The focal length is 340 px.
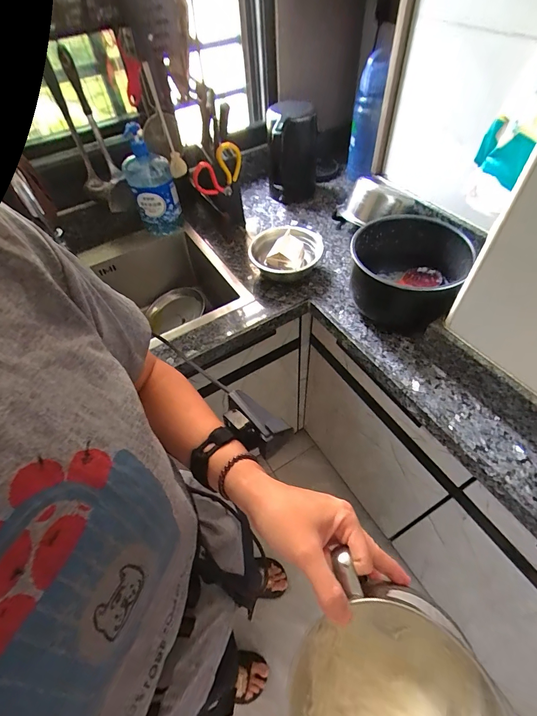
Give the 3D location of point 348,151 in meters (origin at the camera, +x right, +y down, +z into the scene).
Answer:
(0.248, -0.638, 1.059)

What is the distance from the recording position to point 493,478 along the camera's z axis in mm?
535

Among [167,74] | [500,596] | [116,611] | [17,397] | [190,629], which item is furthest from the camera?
[167,74]

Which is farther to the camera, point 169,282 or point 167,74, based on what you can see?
point 169,282

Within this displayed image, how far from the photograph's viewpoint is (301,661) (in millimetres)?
286

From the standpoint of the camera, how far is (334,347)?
809 mm

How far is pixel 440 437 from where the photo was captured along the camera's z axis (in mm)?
599

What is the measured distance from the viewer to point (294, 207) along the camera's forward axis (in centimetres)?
101.1

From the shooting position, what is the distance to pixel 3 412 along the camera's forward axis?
162 millimetres

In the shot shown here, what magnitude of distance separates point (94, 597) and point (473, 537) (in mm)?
751

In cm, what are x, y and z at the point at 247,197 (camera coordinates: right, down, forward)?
(-6.3, -49.5, 105.5)

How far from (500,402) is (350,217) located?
21.12 inches

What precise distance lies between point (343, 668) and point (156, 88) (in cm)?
110.7

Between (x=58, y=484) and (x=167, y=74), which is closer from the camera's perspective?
(x=58, y=484)

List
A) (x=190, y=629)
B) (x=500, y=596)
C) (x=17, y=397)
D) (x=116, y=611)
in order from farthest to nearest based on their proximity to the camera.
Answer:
1. (x=500, y=596)
2. (x=190, y=629)
3. (x=116, y=611)
4. (x=17, y=397)

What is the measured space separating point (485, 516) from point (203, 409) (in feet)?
1.90

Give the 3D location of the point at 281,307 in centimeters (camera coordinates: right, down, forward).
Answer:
(3.0, -11.4, 78.3)

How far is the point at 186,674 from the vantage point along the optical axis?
1.037ft

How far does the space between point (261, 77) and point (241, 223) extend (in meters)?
0.45

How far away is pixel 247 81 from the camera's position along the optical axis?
1067 millimetres

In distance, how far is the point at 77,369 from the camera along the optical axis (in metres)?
0.21

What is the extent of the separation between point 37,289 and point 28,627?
17.3 centimetres
